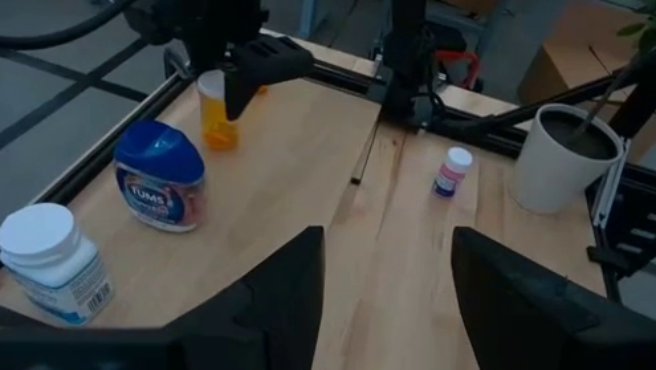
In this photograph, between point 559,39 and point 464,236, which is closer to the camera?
point 464,236

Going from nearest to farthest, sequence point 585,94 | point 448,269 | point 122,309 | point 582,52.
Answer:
point 122,309
point 448,269
point 585,94
point 582,52

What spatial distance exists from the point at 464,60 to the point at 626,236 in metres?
1.899

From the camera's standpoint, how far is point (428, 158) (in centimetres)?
73.2

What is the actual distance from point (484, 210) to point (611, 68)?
219.6cm

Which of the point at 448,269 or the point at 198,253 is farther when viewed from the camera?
the point at 448,269

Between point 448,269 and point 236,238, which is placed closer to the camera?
point 236,238

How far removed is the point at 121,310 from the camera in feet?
1.068

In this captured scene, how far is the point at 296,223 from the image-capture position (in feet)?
1.324

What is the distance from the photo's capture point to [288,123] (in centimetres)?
50.2

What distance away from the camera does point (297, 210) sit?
0.415 meters

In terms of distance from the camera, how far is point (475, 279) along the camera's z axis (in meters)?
0.090

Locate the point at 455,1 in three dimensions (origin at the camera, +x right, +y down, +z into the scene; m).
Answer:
(0.762, -1.094, 2.491)

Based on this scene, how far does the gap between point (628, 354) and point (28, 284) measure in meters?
0.329

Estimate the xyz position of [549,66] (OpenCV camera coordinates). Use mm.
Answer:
(1222, -651, 2271)

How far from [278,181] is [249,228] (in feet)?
0.216

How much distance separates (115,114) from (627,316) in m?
2.100

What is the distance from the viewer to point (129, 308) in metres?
0.328

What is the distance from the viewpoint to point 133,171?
12.98 inches

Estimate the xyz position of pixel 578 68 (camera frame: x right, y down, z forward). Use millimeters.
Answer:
(1347, -627, 2199)

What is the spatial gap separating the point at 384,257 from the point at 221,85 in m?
0.309

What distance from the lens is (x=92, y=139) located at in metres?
1.780

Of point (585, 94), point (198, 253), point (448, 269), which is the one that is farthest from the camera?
point (585, 94)
